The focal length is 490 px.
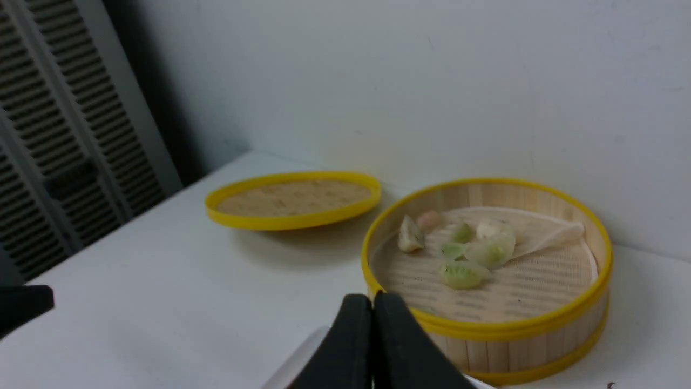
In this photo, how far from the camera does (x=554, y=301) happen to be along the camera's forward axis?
48.6cm

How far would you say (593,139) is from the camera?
0.53m

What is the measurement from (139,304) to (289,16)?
0.43 m

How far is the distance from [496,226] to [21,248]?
75.2 cm

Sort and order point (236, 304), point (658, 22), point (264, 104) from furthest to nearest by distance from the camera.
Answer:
point (264, 104), point (236, 304), point (658, 22)

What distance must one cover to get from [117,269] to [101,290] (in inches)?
1.52

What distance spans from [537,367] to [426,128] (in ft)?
1.07

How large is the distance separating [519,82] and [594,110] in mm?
82

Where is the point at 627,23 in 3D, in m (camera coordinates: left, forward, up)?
(-0.254, 0.443, 0.159)

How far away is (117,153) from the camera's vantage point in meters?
0.91

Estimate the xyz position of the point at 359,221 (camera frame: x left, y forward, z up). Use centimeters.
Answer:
(-2.0, 69.1, -3.1)

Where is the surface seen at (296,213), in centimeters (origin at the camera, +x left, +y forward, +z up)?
(7.1, 70.5, -2.1)

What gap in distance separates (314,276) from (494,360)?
0.25 m

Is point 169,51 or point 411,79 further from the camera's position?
point 169,51

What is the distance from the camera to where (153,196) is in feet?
3.24

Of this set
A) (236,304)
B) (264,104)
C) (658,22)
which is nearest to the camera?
(658,22)

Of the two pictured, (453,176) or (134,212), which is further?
(134,212)

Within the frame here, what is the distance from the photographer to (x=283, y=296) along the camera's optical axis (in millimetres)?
595

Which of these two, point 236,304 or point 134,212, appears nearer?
point 236,304

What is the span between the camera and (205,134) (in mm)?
995

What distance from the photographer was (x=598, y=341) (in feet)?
1.58

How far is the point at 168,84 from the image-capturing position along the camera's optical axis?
0.97 m

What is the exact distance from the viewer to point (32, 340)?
0.61 m
